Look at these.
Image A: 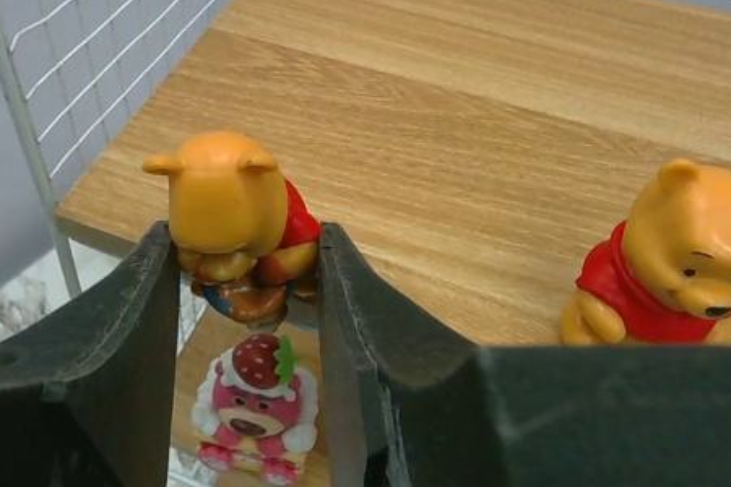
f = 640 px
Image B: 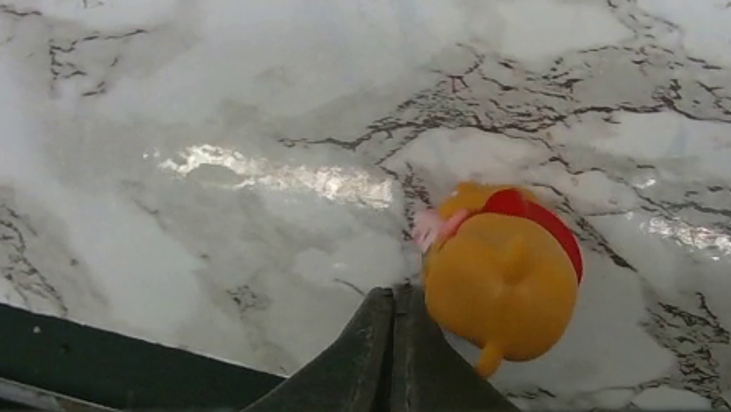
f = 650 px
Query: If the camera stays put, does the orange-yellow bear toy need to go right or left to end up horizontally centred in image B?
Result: left
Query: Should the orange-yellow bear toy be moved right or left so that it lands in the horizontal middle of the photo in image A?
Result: right
